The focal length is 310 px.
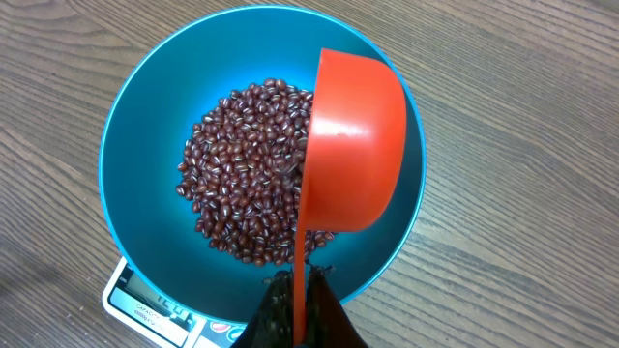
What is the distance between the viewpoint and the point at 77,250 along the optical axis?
252 mm

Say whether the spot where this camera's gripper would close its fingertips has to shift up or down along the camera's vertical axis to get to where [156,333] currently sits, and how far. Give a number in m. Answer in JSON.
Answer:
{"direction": "down", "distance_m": 0.082}

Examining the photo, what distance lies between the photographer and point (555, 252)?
0.244 m

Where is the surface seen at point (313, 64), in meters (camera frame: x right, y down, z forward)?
(0.004, -0.070, 0.202)

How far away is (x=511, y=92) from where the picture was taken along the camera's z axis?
26.8 cm

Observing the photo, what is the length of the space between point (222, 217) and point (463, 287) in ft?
0.622

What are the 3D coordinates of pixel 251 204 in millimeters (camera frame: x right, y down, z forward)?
(-35, 20, 201)

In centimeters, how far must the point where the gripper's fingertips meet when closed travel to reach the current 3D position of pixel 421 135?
9.7

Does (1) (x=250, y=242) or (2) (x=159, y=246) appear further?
(1) (x=250, y=242)

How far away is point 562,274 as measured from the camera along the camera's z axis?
0.241 m

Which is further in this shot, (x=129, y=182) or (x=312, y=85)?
(x=312, y=85)

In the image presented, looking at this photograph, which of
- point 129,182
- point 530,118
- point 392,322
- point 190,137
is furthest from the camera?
point 530,118

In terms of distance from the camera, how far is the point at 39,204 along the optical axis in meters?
0.260

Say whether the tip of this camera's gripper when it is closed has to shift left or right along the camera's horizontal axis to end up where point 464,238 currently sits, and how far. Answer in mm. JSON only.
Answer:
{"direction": "right", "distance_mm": 125}

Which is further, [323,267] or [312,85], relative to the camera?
[312,85]

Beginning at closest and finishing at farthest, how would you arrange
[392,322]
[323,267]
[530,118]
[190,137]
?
[323,267] < [190,137] < [392,322] < [530,118]

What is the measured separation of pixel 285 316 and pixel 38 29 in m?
0.370

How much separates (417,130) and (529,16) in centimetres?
22.6

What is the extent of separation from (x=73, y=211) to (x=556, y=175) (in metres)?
0.399

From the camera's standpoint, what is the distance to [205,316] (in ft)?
0.472

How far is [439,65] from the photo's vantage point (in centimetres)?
27.4

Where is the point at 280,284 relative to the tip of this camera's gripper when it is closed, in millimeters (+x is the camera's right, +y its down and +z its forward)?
(-7, -7, -17)

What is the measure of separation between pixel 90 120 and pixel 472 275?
0.344 meters

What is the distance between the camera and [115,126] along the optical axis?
0.164 metres

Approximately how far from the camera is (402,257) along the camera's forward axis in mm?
246

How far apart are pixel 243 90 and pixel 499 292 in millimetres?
245

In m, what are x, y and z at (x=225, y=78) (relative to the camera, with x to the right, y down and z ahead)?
(-0.054, -0.063, 0.211)
